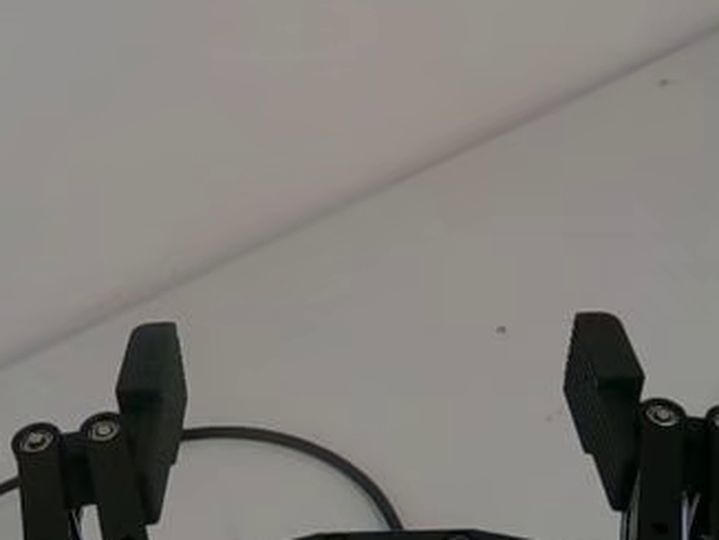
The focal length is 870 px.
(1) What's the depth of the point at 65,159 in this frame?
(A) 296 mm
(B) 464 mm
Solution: (B) 464 mm
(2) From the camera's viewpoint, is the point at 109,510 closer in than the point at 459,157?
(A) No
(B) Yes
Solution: (B) Yes
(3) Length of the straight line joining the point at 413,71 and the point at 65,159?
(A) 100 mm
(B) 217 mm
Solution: (B) 217 mm
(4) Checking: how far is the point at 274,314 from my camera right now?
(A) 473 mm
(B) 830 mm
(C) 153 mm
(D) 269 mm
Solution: (A) 473 mm
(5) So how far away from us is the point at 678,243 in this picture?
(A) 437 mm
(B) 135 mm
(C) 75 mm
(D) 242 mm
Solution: (A) 437 mm
